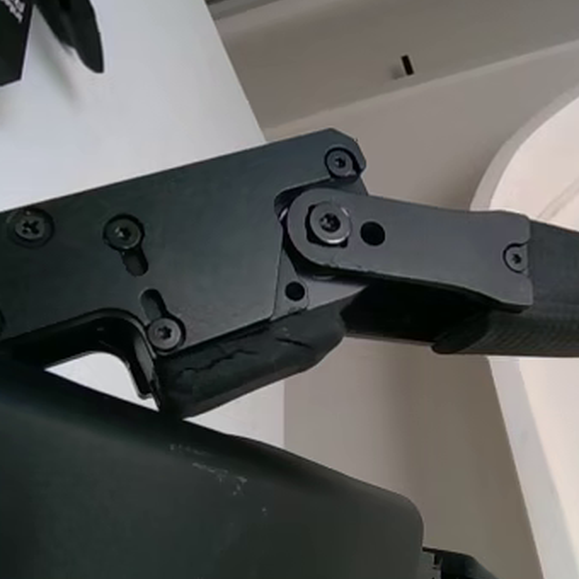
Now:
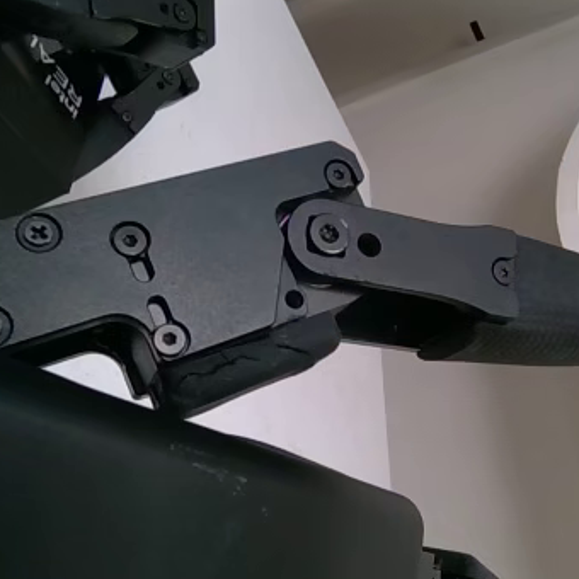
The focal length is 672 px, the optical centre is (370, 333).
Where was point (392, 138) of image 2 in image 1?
hidden
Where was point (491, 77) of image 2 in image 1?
[417, 109]
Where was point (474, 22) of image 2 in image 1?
[405, 56]
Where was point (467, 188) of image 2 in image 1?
hidden
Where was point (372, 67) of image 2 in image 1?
[304, 88]
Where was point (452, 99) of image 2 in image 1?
[378, 127]
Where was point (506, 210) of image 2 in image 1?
hidden
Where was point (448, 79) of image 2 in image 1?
[377, 107]
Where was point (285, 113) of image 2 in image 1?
[207, 125]
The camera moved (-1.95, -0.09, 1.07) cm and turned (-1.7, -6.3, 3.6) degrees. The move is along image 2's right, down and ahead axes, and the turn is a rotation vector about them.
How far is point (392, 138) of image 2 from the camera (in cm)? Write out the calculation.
In image 1: hidden, so can't triangulate
Depth ~ 110.5 cm
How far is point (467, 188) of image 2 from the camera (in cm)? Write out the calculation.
In image 1: hidden, so can't triangulate
Depth ~ 98.2 cm
